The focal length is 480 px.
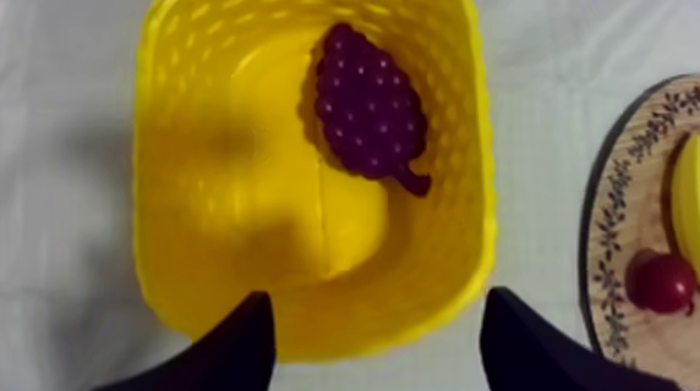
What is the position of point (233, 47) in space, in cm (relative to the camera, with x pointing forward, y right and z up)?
(32.0, -8.4, 10.6)

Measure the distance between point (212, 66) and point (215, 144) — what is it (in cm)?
5.5

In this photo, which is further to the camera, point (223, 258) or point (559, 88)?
point (559, 88)

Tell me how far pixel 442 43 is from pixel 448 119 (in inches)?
1.83

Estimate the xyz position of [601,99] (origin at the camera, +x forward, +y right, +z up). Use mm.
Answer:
(349, 209, 80)

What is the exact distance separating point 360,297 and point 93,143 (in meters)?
0.25

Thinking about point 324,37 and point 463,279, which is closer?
point 463,279

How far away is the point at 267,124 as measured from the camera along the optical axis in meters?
0.34

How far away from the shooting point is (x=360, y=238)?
342 millimetres

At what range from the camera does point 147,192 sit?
23.3 centimetres

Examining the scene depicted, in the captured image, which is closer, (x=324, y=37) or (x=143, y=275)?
(x=143, y=275)

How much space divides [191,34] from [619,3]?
363 mm

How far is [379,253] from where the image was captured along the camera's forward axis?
0.34 metres

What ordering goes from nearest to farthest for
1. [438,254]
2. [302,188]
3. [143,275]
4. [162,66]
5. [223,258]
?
[143,275]
[162,66]
[438,254]
[223,258]
[302,188]

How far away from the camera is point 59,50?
13.88 inches

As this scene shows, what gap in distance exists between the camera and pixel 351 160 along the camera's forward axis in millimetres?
306

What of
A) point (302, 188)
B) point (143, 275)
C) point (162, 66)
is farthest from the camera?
point (302, 188)

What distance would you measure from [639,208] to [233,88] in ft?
1.10

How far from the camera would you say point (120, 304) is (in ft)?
1.12

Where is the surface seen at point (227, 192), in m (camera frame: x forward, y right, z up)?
(0.332, -0.088, 0.002)

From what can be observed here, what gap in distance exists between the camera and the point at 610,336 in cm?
32.7

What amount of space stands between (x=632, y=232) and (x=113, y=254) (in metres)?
0.42

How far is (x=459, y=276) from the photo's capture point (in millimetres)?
242
